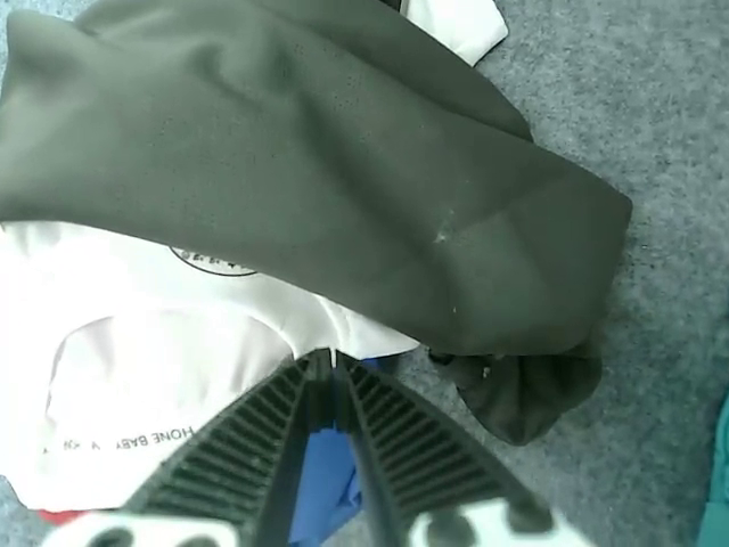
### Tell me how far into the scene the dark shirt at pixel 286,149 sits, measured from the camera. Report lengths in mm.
143 millimetres

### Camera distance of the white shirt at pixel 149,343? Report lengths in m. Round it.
0.15 metres

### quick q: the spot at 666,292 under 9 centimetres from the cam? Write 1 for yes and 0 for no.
0

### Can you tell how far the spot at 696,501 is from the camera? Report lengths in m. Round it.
0.21 metres

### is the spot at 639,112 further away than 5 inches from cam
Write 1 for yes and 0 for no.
1

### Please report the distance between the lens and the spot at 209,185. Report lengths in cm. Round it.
14 centimetres

